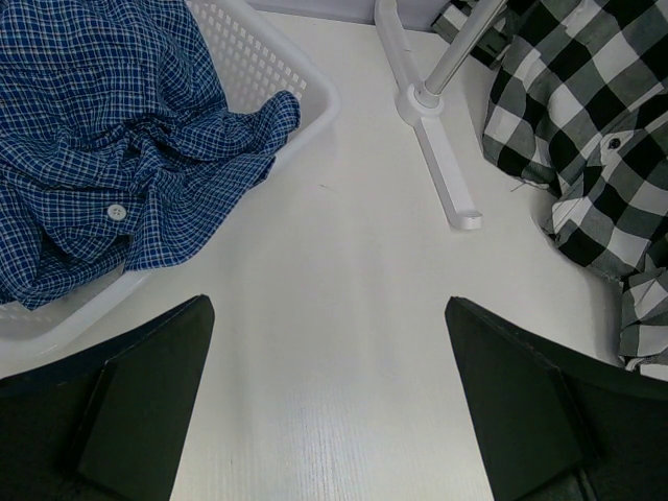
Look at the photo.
viewer distance to the point at [162, 456] ... 10.5 cm
viewer distance to the container seen at [307, 89] ... 39.8 cm
viewer distance to the point at [259, 256] ... 41.7 cm
viewer distance to the point at [103, 402] ... 7.8 cm
